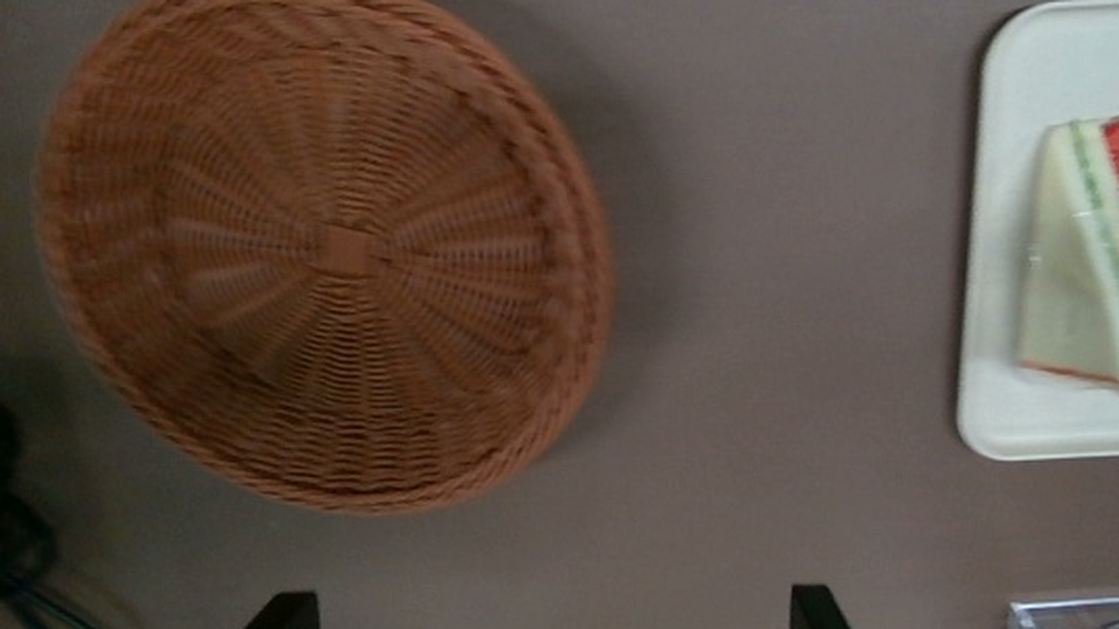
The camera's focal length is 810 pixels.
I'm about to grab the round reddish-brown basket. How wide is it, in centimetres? Close to 28.8cm.
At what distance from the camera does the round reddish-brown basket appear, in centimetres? About 44.7cm from the camera.
